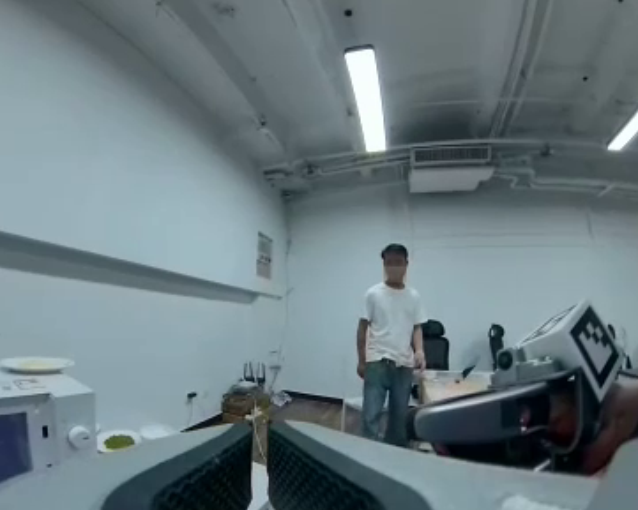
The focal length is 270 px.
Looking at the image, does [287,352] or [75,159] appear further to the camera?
[287,352]

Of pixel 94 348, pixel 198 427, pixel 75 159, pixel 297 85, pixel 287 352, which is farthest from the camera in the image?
pixel 287 352

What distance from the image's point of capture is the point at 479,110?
270.3cm

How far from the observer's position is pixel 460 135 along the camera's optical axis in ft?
10.356

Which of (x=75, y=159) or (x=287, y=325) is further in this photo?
(x=287, y=325)

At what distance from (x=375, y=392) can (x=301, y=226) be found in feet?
8.870

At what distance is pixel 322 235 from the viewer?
3.875 metres

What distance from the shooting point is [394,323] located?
1.808 metres

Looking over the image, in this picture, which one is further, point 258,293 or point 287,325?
point 287,325

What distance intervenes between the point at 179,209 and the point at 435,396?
7.060ft

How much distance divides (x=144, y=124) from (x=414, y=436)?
2180mm

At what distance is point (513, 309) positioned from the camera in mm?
3078

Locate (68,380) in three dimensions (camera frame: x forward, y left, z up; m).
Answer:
(0.349, 0.495, -0.242)

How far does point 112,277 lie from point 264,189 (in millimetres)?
2299

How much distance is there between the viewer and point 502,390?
158 millimetres

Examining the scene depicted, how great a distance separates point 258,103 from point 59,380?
263.4 centimetres

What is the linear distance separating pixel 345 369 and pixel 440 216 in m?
2.401

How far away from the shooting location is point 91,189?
117.6 cm

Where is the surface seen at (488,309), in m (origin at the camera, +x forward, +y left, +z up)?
(3.156, -2.157, -0.626)

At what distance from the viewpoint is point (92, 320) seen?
121.7cm

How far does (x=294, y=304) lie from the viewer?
3.769m

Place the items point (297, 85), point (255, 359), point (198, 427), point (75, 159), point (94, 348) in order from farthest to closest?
point (255, 359), point (297, 85), point (198, 427), point (94, 348), point (75, 159)

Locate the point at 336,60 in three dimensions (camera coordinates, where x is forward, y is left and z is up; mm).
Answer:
(2079, -203, 1643)
